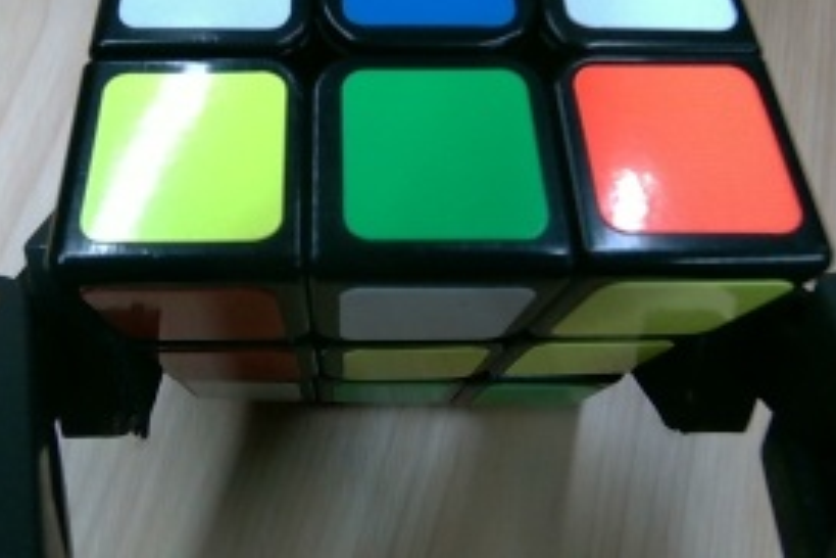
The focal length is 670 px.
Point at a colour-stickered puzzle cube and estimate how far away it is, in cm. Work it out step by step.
Location: (433, 185)
Endpoints: (78, 114), (779, 114)
Span in pixels = 779 - 78 = 701 px
Actual span ≈ 5.6 cm
Depth = focal length * actual span / span in pixels = 670 * 5.6 / 701 = 5.4 cm
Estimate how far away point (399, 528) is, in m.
0.09
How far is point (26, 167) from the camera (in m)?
0.12
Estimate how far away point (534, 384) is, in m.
0.08
